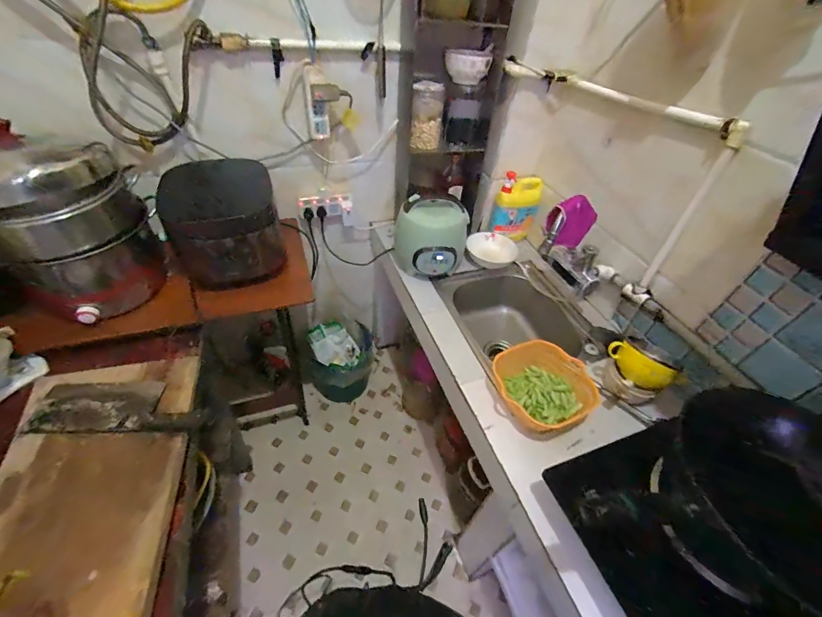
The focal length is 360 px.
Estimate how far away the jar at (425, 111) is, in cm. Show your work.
Edges: (429, 80), (424, 151)
True size ≈ 20.6 cm
Size in pixels = √((429 - 424)² + (151 - 80)²) = 71 px
Distance = focal length × true size / size in pixels = 360 × 20.6 / 71 = 104.5 cm
